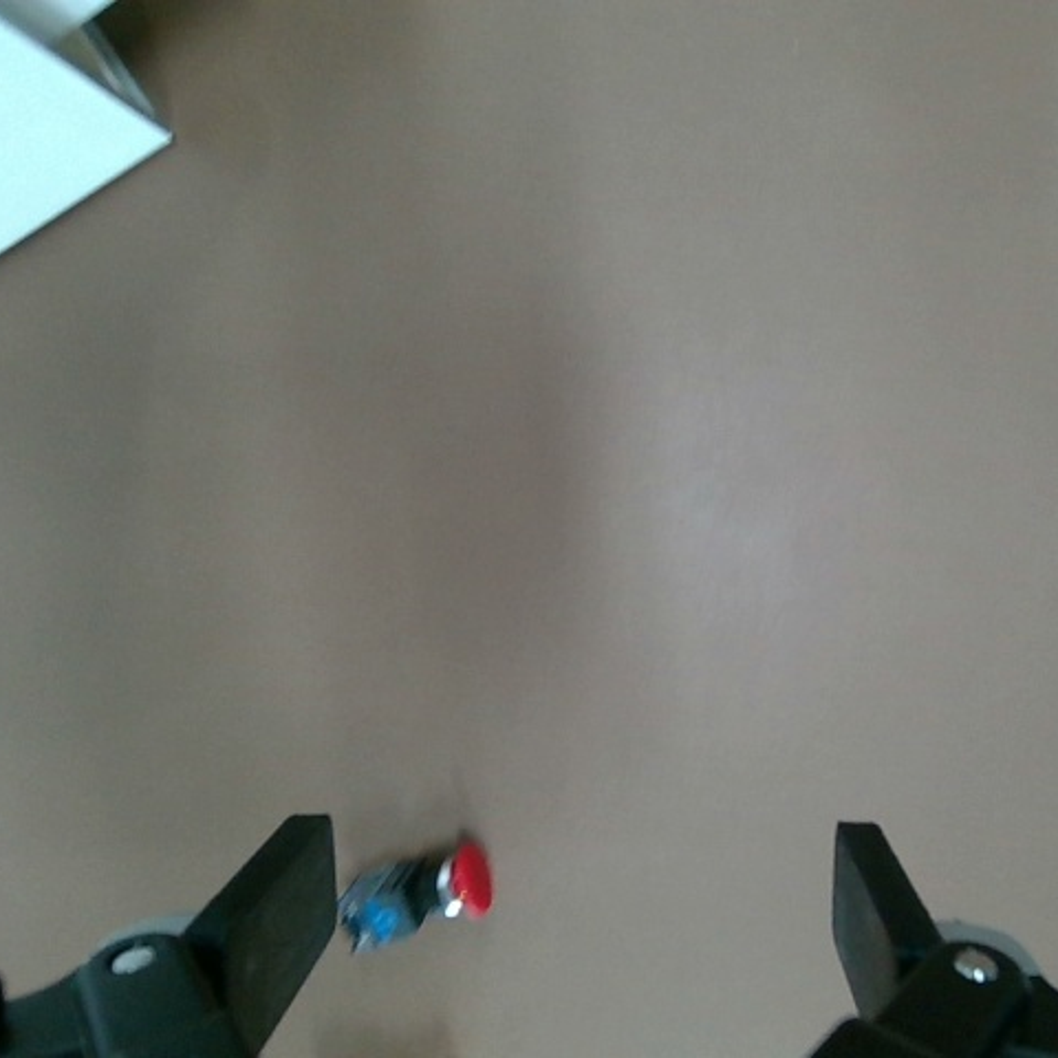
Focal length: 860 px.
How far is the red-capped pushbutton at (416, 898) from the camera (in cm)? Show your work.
True span ≈ 3.6 cm
Endpoints: (404, 858), (423, 921)
Span in the image = √((423 - 404)² + (921 - 858)²) = 66 px
Depth = focal length × true span / span in the image = 860 × 3.6 / 66 = 46.9 cm
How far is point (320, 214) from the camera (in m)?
0.450
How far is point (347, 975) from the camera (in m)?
0.497
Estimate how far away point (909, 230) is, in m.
0.457
